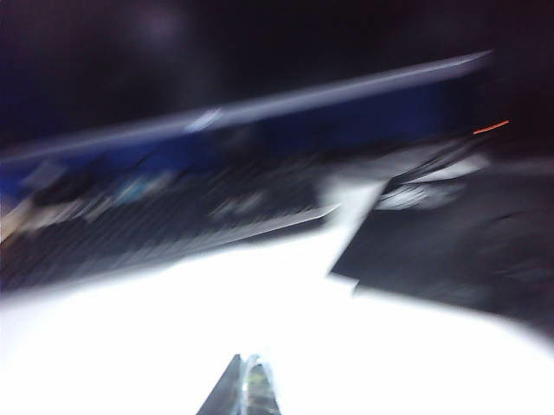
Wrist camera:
The depth of the surface at <83, 349> is 36.7 centimetres.
The distance of the surface at <493, 175> from the surface at <276, 141> is about 28.4 centimetres.
Between the surface at <36, 297> and the surface at <501, 271>, the one lying at greater depth is the surface at <36, 297>.
The surface at <363, 368> lies at roughly 28.2 centimetres from the camera.
